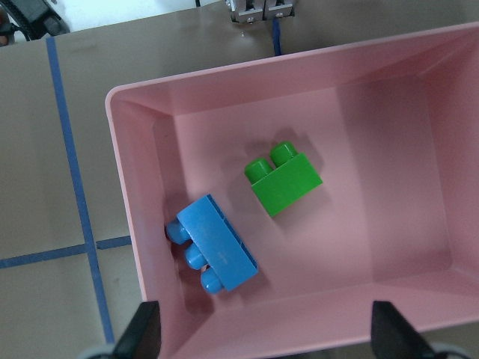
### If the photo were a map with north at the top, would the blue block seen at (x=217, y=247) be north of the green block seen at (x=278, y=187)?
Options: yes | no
no

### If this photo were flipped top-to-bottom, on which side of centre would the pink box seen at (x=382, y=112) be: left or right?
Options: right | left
right

